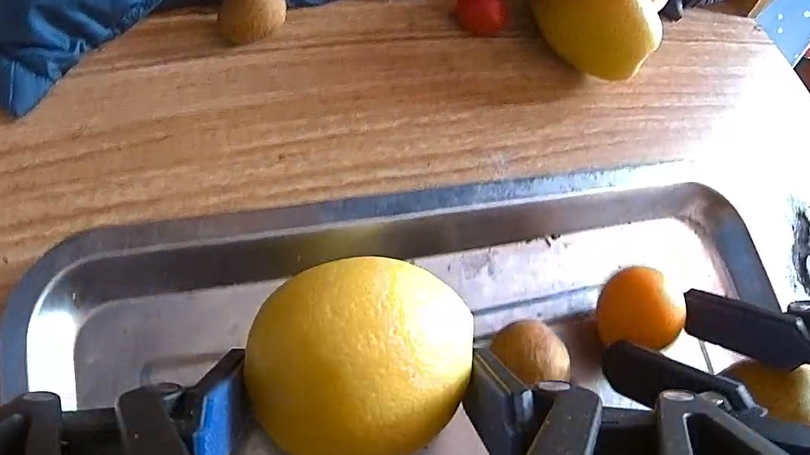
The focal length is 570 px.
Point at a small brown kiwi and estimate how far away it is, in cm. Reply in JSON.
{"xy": [252, 10], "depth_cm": 22.3}
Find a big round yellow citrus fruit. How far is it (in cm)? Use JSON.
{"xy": [359, 351], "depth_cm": 11.9}
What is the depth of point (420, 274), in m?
0.136
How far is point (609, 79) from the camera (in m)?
0.247
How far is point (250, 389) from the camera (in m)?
0.129
